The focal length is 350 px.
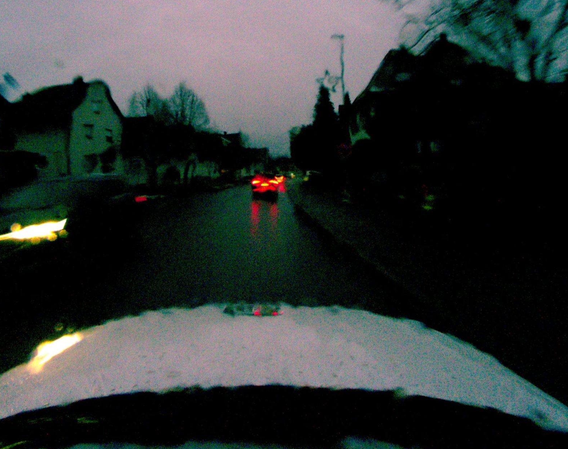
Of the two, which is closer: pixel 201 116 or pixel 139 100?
pixel 139 100

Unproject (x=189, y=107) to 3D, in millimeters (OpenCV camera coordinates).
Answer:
(-10615, -12596, 36522)

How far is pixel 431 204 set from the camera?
8.53m

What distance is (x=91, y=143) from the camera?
3028 centimetres

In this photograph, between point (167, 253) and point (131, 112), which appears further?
point (131, 112)

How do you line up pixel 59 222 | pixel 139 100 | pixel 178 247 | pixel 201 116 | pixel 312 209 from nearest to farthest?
pixel 59 222 → pixel 178 247 → pixel 312 209 → pixel 139 100 → pixel 201 116

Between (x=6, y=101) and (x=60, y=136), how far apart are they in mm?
9463

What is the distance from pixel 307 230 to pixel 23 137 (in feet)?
101

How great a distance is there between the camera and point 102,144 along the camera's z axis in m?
31.7

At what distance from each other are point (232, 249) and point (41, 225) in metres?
3.57

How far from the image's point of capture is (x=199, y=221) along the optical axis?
11.7 m

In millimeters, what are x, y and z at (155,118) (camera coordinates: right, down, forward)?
(-10534, -8365, 26654)

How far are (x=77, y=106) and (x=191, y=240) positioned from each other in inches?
1092

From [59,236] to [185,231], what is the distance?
444 centimetres

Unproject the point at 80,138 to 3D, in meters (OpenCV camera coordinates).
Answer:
(-18.18, -7.42, 28.71)

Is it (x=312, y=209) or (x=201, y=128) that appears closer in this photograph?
(x=312, y=209)

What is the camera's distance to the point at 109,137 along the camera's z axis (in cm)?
3340

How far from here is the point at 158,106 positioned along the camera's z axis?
26.4 metres

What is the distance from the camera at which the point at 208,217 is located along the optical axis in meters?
12.7

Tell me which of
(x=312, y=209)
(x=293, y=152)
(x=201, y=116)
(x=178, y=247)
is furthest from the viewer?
(x=293, y=152)

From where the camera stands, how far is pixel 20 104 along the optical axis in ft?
93.7

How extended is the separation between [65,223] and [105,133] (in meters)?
31.8

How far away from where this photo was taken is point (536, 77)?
1604 cm
